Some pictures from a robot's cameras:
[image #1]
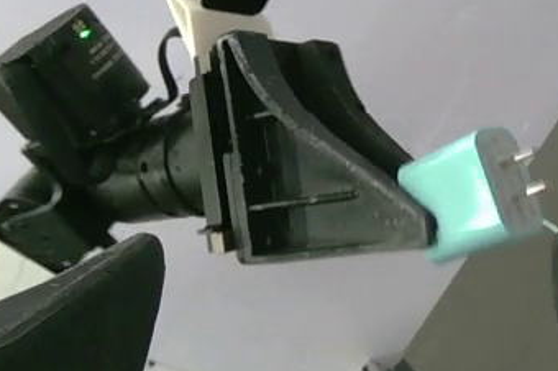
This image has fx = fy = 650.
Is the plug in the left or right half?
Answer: right
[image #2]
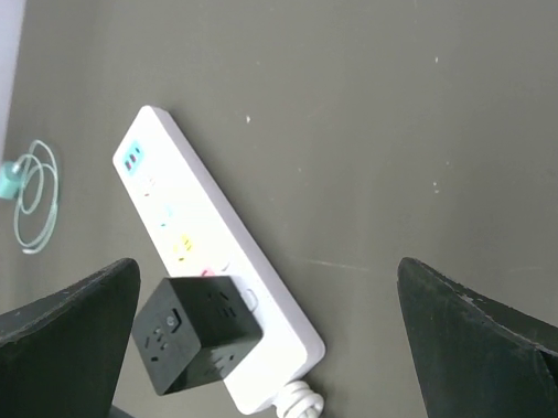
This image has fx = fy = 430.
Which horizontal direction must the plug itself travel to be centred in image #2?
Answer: right
